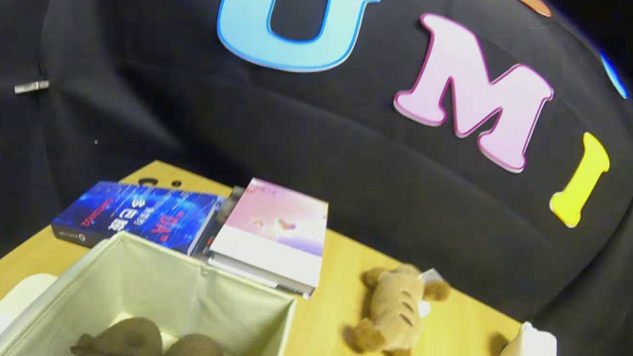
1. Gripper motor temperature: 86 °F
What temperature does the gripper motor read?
86 °F
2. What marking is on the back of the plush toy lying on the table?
It has darker brown stripes on its back.
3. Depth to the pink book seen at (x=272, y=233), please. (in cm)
46.9
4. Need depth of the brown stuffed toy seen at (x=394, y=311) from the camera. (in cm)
44.4
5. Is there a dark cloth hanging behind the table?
Yes, a black cloth hangs behind the table.
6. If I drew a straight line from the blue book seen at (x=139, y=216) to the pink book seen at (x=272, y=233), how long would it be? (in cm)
22.2
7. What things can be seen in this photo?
Books, a plush toy, an open box, colorful letters, a table and a black cloth
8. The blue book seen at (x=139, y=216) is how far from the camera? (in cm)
44.5
